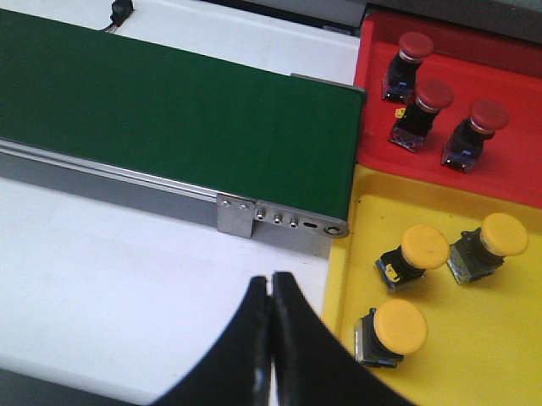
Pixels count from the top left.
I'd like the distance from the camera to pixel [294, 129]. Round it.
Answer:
38 cm
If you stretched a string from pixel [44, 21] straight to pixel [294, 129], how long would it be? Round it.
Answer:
28 cm
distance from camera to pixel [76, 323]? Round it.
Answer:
34 cm
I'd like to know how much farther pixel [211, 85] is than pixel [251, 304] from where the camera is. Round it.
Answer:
31 cm
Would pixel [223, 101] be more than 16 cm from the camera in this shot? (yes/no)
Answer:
yes
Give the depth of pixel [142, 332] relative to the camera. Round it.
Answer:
35 cm
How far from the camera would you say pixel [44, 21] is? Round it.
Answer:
43 cm
